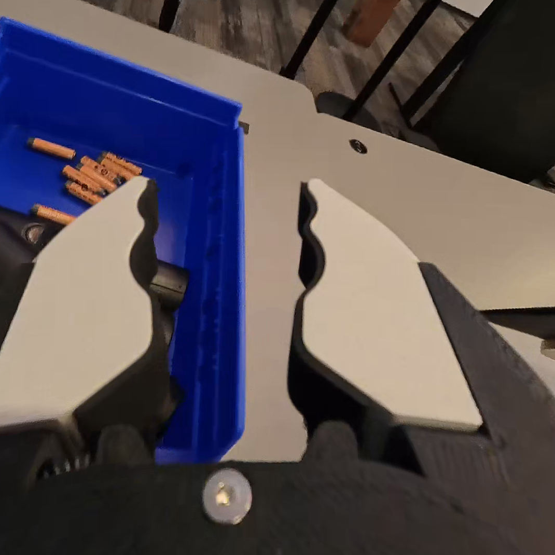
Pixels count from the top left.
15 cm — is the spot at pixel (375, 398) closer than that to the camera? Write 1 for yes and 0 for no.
1
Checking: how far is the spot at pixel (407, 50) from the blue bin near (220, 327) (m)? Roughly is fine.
I get 3.54 m.
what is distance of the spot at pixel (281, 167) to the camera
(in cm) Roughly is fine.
The depth is 51 cm.
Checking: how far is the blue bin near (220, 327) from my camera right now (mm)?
Roughly 274 mm.
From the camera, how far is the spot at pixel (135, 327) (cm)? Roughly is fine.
It's 8 cm away.
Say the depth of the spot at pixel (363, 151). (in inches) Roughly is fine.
Maybe 27 in.
